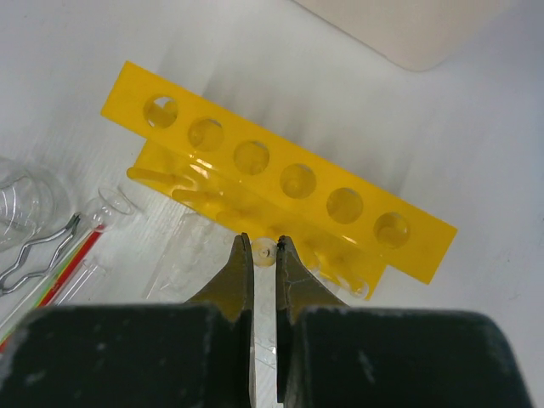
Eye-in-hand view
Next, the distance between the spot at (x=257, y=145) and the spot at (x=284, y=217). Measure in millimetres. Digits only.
87

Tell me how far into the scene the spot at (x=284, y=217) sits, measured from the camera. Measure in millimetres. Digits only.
277

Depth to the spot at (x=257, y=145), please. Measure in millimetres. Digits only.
205

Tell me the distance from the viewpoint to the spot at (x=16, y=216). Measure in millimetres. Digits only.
297

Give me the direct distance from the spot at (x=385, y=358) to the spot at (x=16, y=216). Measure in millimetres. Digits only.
360

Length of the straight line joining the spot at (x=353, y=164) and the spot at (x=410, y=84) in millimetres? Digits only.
86

